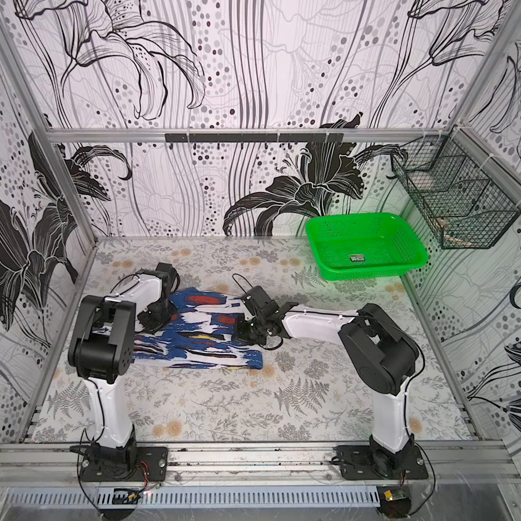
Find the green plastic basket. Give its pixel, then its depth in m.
(342, 249), 1.185 m
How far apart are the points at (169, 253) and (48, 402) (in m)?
0.597
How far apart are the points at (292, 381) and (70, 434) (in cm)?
59.3
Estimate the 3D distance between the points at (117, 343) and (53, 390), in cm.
50.4
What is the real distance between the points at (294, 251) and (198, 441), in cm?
72.1
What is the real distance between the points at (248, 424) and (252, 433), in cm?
2.1
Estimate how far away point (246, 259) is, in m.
1.170
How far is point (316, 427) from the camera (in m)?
0.809
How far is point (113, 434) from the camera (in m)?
0.622
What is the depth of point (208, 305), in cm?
102.3
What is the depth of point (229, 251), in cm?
120.3
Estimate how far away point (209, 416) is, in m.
0.827
